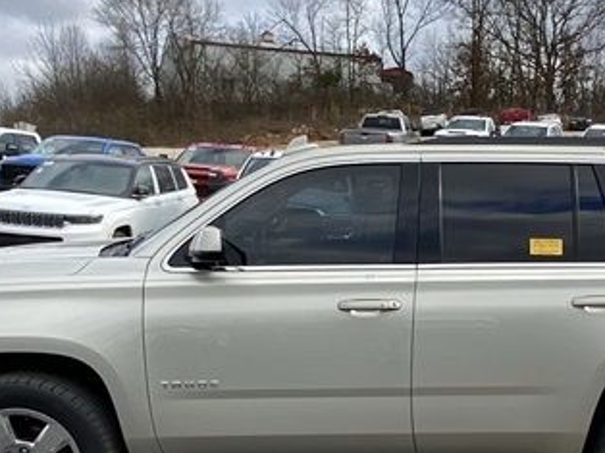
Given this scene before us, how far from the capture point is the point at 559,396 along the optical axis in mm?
3384

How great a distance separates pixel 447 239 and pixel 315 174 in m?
0.69

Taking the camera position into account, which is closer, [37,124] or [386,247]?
[386,247]

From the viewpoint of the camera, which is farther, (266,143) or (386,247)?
(266,143)

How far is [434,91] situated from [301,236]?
72.3 m

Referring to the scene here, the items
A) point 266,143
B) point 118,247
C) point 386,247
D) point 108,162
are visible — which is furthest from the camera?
point 266,143

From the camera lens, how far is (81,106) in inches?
2818

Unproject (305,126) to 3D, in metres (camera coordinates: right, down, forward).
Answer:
(0.40, -8.17, 68.04)

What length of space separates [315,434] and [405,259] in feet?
2.92

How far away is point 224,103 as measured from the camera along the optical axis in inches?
2813

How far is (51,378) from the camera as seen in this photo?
12.3 ft

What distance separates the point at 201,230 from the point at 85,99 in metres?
71.5

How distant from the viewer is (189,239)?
12.2 ft

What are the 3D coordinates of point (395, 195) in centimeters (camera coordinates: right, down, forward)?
(43, -14, 371)

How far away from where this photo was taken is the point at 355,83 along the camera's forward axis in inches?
2976

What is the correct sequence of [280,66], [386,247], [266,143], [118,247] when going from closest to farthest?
[386,247] → [118,247] → [266,143] → [280,66]

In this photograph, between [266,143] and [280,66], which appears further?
[280,66]

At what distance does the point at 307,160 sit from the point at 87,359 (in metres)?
1.33

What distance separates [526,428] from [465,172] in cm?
121

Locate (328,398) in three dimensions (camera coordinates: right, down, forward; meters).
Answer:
(0.11, 0.76, 3.51)

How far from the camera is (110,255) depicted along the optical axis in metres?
4.04

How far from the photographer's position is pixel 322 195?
3754 mm

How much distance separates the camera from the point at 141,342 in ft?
11.8
